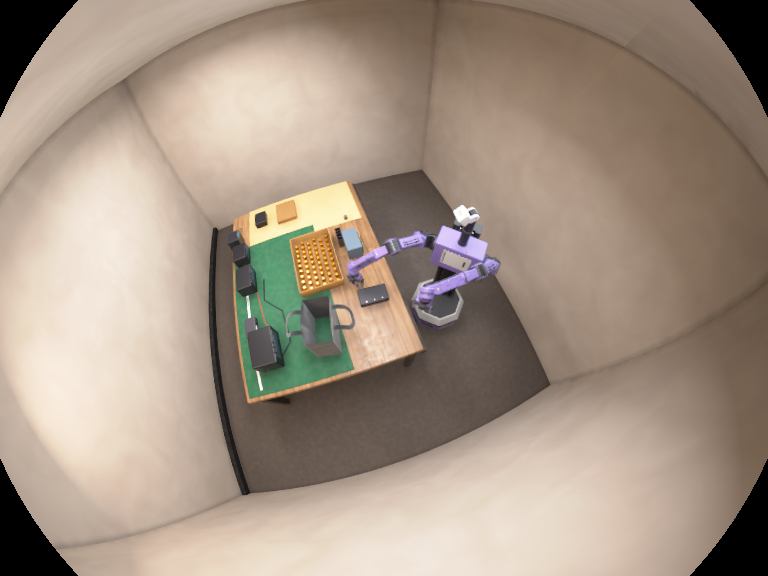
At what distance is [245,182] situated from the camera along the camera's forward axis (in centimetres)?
282.4

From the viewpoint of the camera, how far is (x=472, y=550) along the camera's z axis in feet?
1.347

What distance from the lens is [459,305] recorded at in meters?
2.412

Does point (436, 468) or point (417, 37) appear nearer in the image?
point (436, 468)

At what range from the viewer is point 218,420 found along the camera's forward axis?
6.395ft

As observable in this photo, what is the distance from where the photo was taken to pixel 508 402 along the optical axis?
2.164 metres

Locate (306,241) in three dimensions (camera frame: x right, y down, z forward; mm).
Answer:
(-684, -411, 2140)

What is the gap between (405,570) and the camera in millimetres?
402

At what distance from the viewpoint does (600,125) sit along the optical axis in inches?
36.54

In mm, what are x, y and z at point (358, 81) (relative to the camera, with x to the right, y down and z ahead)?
(-291, -2355, 2206)

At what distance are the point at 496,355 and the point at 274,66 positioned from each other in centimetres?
382.2

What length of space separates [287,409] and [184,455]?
3.700 ft

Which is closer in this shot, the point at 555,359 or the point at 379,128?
the point at 555,359

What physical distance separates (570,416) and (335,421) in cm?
194.5

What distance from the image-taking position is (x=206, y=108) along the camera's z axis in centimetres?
175.7

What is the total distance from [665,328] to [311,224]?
9.651 feet

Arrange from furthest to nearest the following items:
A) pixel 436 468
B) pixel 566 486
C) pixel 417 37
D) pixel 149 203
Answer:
pixel 417 37 > pixel 149 203 > pixel 436 468 > pixel 566 486

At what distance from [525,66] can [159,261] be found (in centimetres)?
362.0

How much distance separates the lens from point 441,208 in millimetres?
3337

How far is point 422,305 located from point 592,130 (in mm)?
1632

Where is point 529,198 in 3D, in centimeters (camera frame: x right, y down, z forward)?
(127.8, -78.6, 187.6)

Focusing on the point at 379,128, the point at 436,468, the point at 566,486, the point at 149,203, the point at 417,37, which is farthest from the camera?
the point at 379,128
